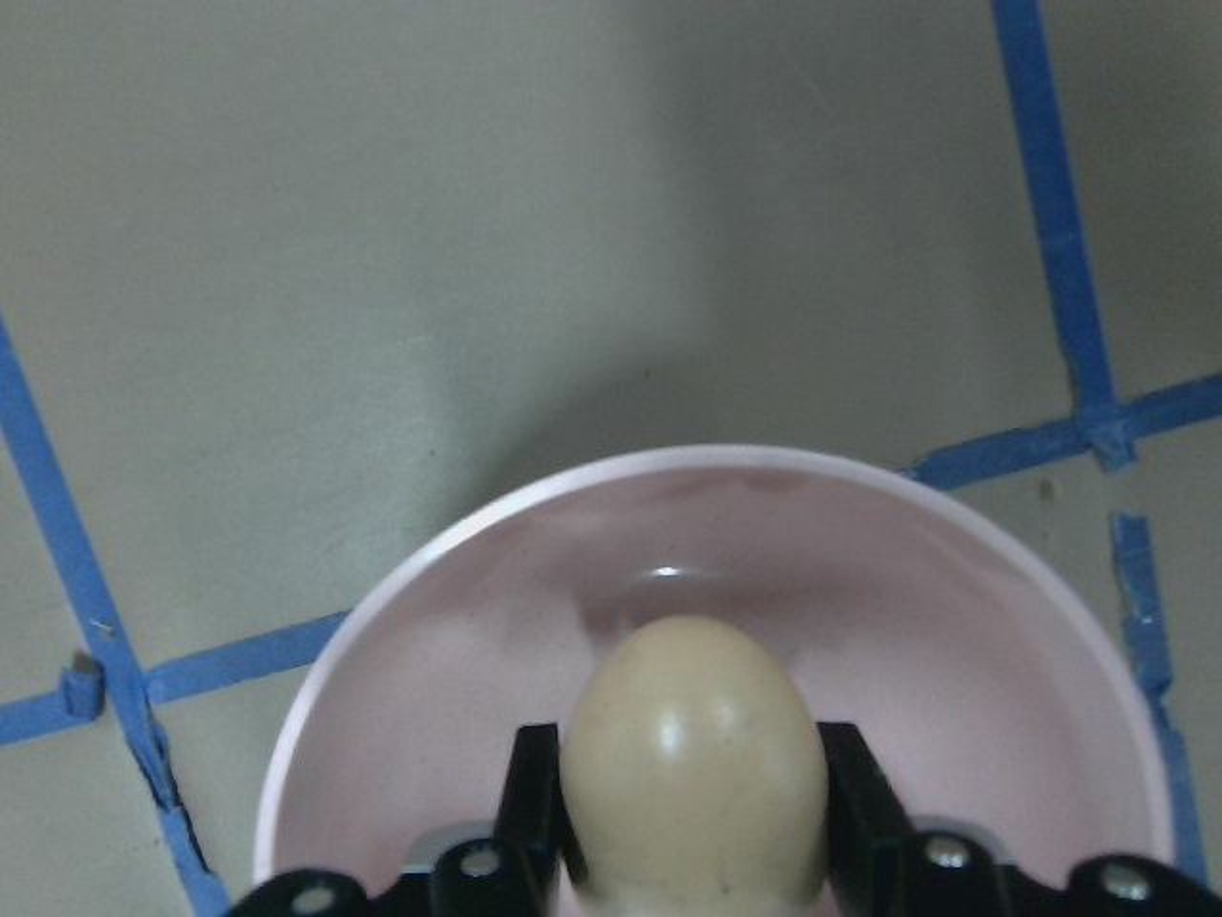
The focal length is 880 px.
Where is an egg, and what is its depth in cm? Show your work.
Pixel: (694, 765)
Opposite edges: (560, 766), (825, 766)
Size in the image = 825 - 560 = 265 px
Physical size ≈ 4.2 cm
Depth = focal length * physical size / size in the image = 880 * 4.2 / 265 = 13.9 cm
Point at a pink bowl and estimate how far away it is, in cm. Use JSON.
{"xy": [919, 629], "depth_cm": 19.8}
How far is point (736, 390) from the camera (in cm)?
20.1
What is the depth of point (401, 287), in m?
0.197
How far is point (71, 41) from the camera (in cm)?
18.8
